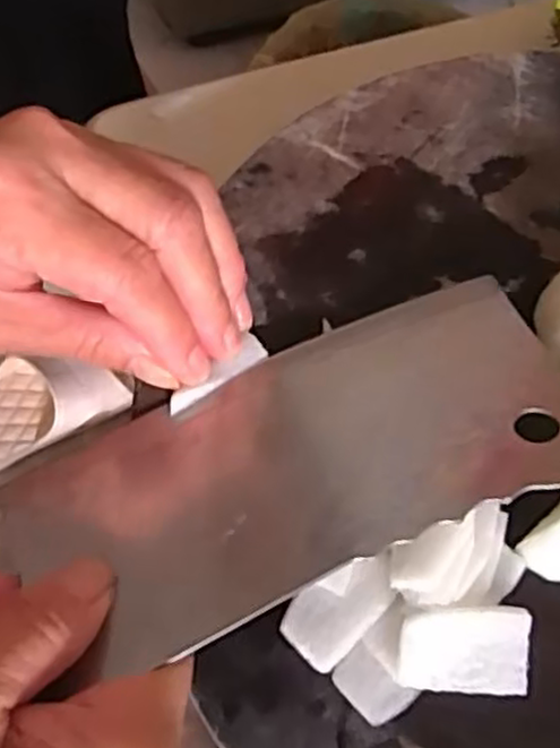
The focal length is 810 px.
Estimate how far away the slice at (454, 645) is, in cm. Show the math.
Edge pixels: (395, 651), (529, 650)
Actual size ≈ 3.6 cm
Apparent size = √((529 - 395)² + (651 - 650)²) = 134 px
Depth = focal length · actual size / apparent size = 810 · 3.6 / 134 = 21.8 cm
